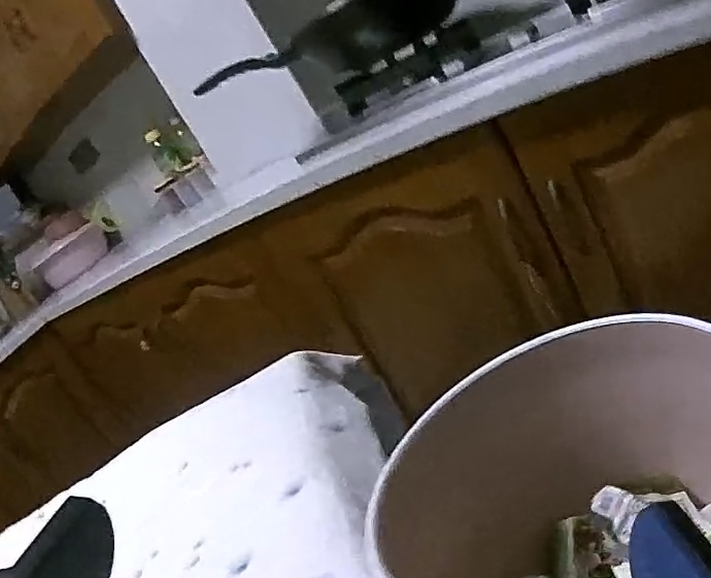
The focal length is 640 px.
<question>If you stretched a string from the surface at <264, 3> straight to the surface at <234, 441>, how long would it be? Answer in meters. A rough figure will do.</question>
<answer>around 0.96 meters</answer>
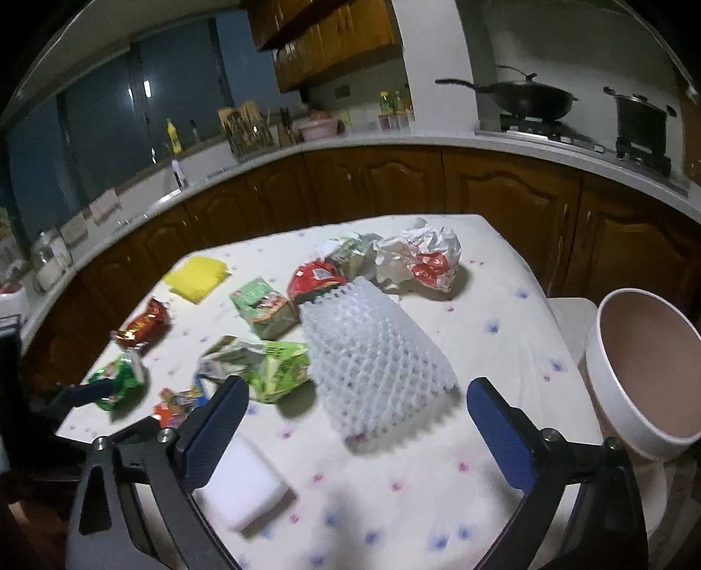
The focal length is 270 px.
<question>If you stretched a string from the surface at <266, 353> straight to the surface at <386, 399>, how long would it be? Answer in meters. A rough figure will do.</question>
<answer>around 0.11 meters</answer>
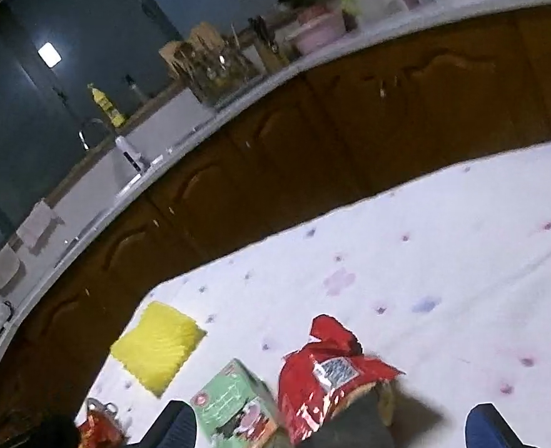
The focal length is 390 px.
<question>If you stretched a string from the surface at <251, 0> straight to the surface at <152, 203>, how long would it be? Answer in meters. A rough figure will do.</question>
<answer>around 1.31 meters</answer>
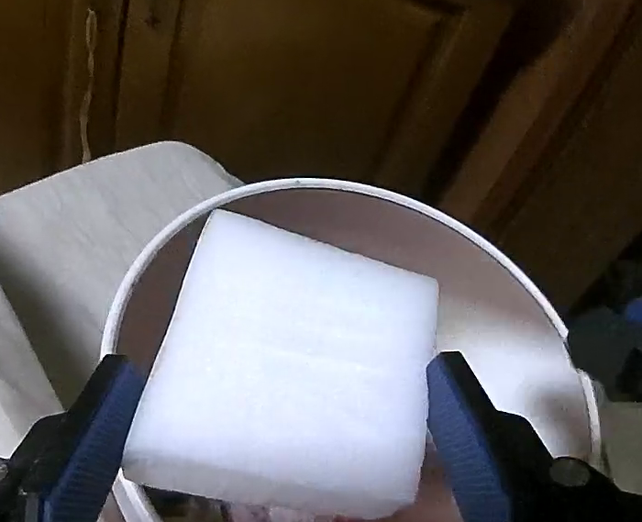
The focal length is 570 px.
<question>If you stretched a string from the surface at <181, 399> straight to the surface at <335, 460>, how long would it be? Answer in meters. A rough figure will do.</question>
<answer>around 0.03 meters</answer>
